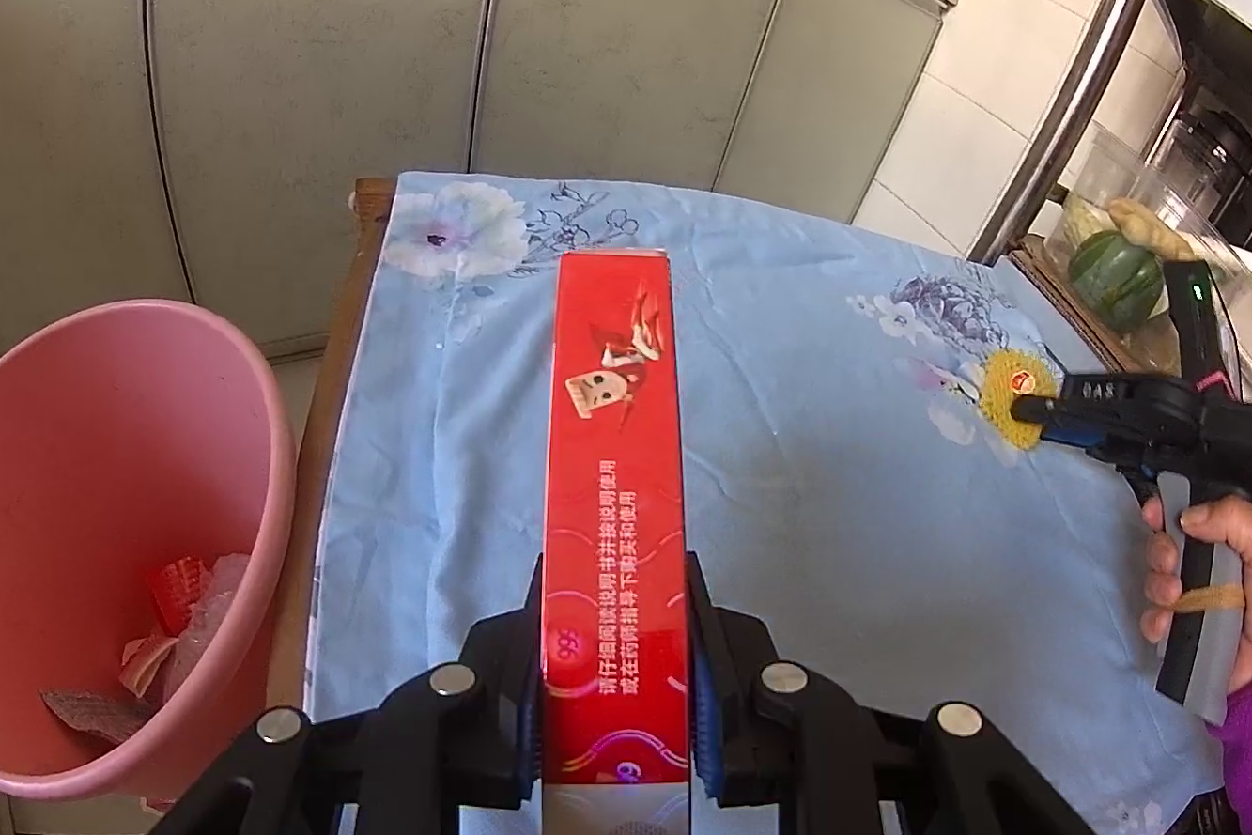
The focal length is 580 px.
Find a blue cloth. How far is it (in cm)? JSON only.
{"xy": [913, 558], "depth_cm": 22.8}
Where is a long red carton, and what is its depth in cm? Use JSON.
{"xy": [615, 727], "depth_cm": 8.2}
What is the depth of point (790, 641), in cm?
19.1
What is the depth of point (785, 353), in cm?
29.7
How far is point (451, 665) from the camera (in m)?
0.079
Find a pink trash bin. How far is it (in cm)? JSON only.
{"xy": [131, 439], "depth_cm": 23.2}
